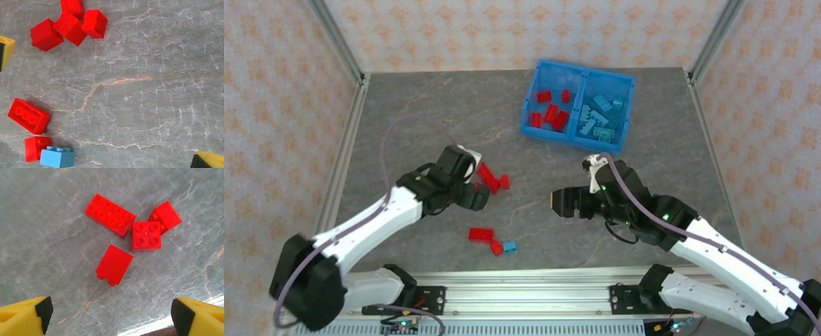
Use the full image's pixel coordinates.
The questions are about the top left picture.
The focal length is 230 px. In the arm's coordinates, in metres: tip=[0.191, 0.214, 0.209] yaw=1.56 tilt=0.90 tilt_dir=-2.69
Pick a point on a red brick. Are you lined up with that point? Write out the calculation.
Red brick: pixel (29, 115)
Going straight down, the gripper lands at: (180, 155)
Offset right in the picture ≈ -0.204 m
Offset up in the picture ≈ 0.056 m
Picture right, in the arm's axes = (cos(yaw), sin(yaw)) = (cos(1.56), sin(1.56)) = (0.011, 1.000)
Picture up, in the arm's axes = (-sin(yaw), cos(yaw)) = (-1.000, 0.011)
Move = offset right × picture right + offset up × picture up = -0.204 × (0.011, 1.000) + 0.056 × (-1.000, 0.011) = (-0.058, -0.203) m
Target = tip + move = (0.191, 0.214) + (-0.058, -0.203) = (0.133, 0.011) m
Distance to move = √((-0.058)² + (-0.203)²) = 0.211 m
Lined up (within 0.02 m)? 0.211 ≥ 0.02, so no
